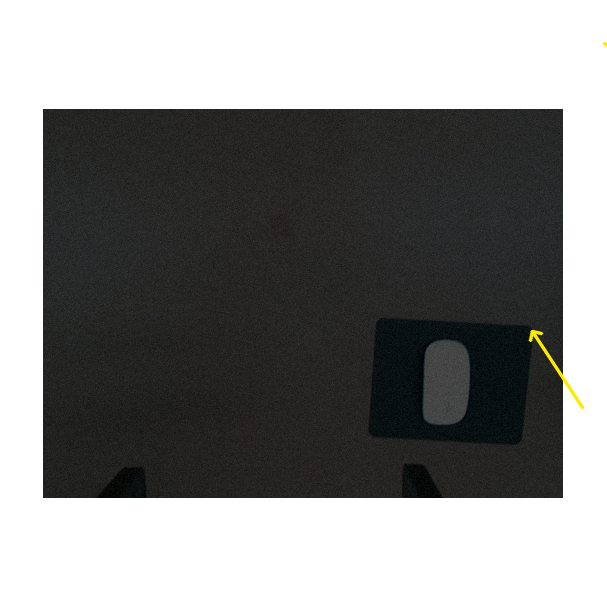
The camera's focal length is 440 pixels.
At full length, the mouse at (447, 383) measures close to 11.2 centimetres.
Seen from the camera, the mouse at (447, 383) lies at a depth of 55.5 centimetres.
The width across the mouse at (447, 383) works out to 6.0 centimetres.
